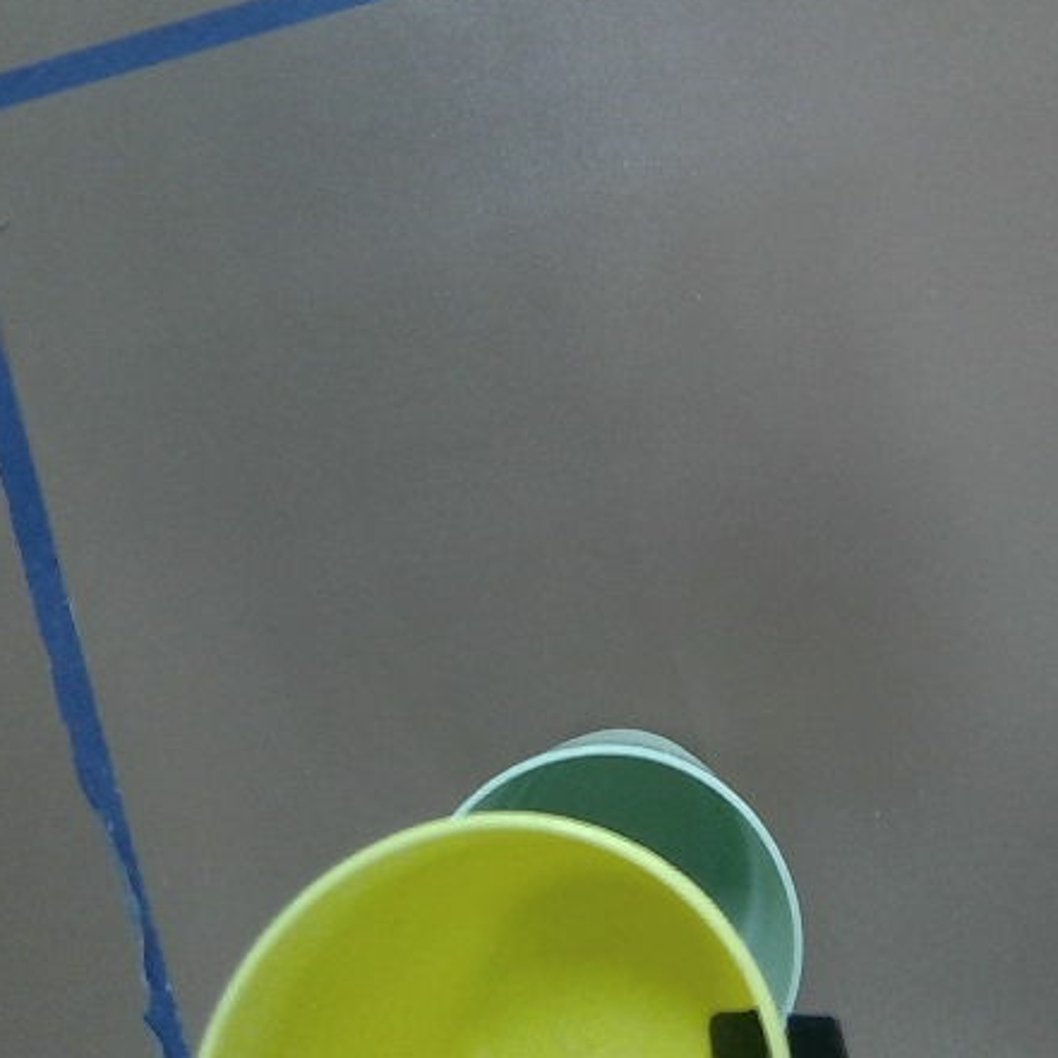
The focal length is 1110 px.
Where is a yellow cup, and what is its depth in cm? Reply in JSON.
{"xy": [485, 936], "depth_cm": 19.4}
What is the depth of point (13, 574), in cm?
30.2
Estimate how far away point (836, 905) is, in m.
0.299
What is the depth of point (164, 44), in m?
0.314
